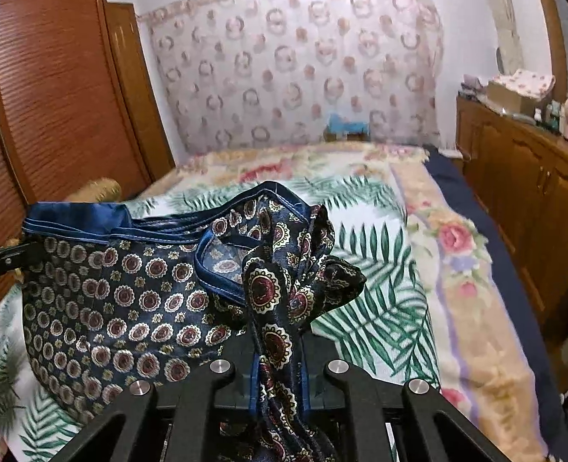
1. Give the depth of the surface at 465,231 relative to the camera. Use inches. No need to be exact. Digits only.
25
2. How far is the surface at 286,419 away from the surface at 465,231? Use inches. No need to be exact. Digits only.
30
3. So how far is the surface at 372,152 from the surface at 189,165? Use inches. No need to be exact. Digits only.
39
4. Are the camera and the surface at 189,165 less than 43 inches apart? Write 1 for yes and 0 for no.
0
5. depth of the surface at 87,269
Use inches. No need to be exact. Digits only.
7
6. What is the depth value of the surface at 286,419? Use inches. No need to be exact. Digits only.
3
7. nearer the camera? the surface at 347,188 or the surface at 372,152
surface at 347,188
